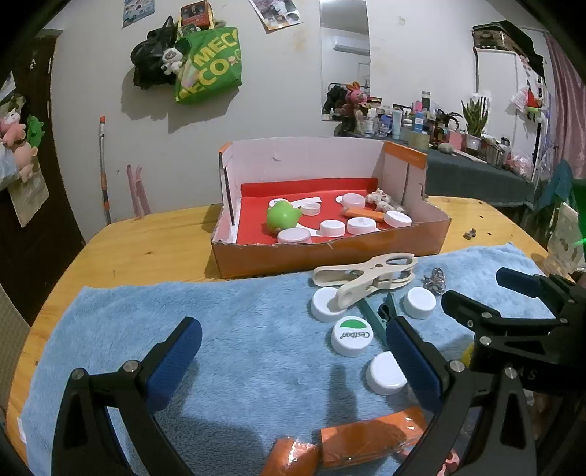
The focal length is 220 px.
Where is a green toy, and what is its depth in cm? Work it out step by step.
Pixel: (281, 216)
Edges: (265, 221), (299, 209)
Size in pixels = √((299 − 265)² + (221 − 209)²) = 36 px
Real size ≈ 4.5 cm
Depth = focal length × real size / size in pixels = 220 × 4.5 / 36 = 27.5 cm
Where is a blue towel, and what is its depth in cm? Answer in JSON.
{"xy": [238, 330], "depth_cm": 17.3}
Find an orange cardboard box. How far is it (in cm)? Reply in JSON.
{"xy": [330, 253], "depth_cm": 20.6}
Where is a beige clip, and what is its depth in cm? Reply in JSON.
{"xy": [366, 275], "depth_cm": 18.9}
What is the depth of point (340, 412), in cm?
11.6
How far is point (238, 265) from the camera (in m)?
0.21
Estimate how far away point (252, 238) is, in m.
0.28
